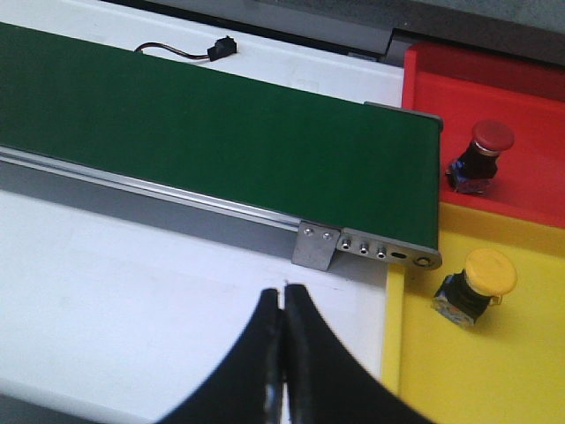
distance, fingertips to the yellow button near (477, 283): 24.7 cm
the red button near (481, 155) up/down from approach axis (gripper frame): down: 3.2 cm
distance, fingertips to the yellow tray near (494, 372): 31.1 cm
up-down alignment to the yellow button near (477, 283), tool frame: down: 9.6 cm
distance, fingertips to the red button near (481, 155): 35.6 cm
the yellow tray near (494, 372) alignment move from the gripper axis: right: 16.9 cm and down: 18.2 cm
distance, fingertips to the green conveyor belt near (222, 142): 28.3 cm
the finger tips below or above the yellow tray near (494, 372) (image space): above
